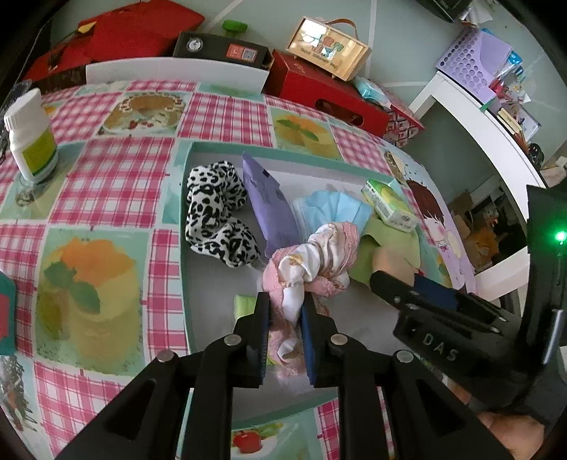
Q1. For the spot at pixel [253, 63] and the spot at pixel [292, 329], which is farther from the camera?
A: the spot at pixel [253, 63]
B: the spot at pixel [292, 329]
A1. A

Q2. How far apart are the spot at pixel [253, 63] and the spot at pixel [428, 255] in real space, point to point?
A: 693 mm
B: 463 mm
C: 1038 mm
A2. B

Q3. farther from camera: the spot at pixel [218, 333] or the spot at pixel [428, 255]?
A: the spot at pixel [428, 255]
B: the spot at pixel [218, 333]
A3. A

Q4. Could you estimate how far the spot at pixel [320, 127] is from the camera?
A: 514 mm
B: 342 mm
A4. B

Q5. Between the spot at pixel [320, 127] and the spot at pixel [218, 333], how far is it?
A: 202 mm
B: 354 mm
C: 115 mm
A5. B

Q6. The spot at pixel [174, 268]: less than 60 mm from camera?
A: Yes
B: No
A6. B

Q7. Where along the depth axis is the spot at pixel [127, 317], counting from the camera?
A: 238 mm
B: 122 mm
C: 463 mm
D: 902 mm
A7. B

